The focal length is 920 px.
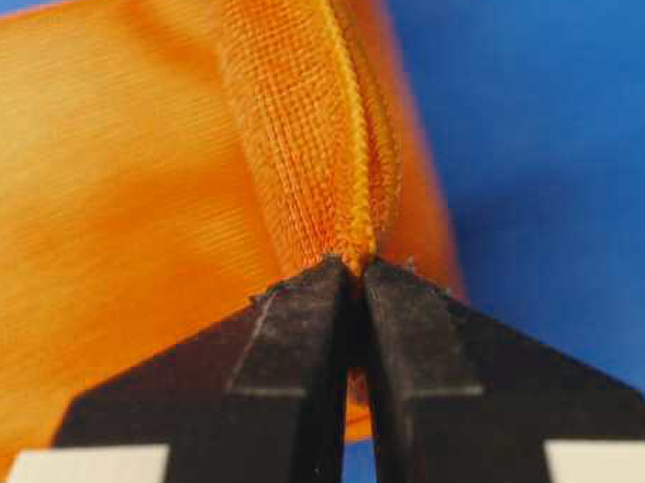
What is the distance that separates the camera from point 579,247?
24.4cm

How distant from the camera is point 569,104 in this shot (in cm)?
25.6

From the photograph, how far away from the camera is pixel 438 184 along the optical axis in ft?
0.82

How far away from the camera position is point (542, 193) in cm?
24.8

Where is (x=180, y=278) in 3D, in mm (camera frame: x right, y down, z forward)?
(-37, 10, 241)

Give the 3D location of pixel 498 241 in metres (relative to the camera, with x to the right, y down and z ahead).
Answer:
(0.047, 0.000, 0.245)

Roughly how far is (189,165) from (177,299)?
0.126 ft

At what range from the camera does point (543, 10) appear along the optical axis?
267mm

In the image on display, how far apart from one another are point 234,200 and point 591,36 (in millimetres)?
113

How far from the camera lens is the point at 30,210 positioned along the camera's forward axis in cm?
24.9

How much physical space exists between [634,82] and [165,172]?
0.13 m

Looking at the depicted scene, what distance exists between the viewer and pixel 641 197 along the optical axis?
0.24m

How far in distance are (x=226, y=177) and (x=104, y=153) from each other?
0.113 feet

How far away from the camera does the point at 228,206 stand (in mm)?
248

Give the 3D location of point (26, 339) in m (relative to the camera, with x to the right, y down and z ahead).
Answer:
(-0.076, 0.025, 0.238)

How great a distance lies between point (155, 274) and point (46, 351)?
34 mm

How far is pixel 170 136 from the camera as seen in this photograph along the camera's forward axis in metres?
0.26

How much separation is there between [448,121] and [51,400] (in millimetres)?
128
